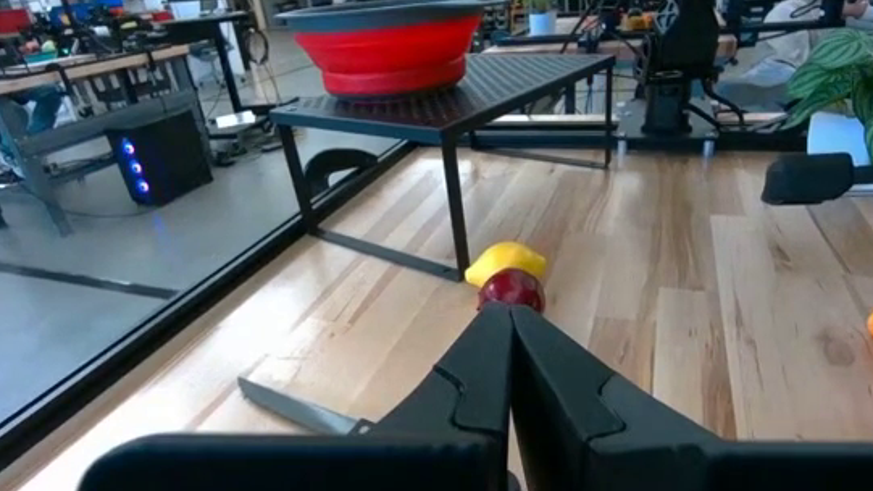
in-plane offset from the tool axis to the red bowl at 384,46 (cm) ... 7.6 to the left and 6.4 up
the red bowl at 384,46 forward separation from the gripper tips along the gripper's axis (cm) ... 36.9
fingertips to the red apple at 513,288 along approach axis (cm) ... 24.2
